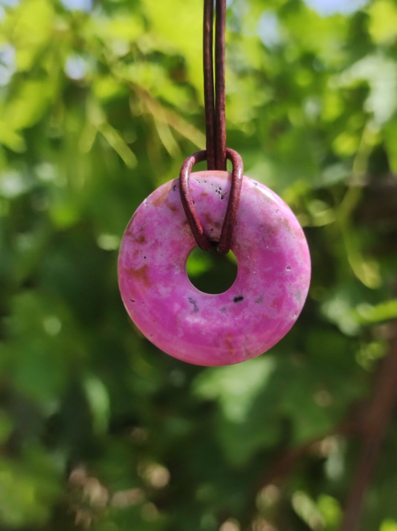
The distance from the camera to point [245, 247] is 11.7 centimetres.
In camera coordinates, the gemstone donut has a depth of 11.6 centimetres.
Point [213, 89] appears at a camera distance of 12.0 centimetres.
Point [300, 246] is at a depth of 11.9 centimetres.
